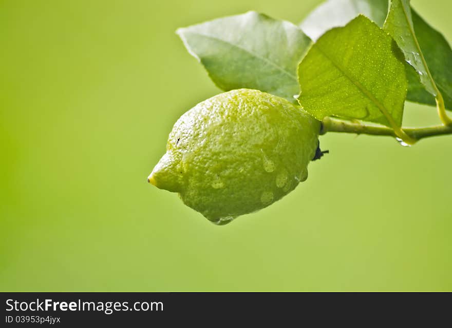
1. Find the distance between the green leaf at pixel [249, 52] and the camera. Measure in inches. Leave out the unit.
18.5
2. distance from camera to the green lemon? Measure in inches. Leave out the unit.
15.2
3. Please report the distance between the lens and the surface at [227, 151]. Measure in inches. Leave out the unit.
15.2
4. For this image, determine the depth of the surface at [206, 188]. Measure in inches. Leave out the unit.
15.4
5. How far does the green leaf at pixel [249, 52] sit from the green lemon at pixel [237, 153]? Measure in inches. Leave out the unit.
4.0
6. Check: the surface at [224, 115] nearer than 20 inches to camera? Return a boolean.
True
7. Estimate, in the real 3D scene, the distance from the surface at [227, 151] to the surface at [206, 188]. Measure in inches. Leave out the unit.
0.8
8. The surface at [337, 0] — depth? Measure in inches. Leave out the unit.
21.1
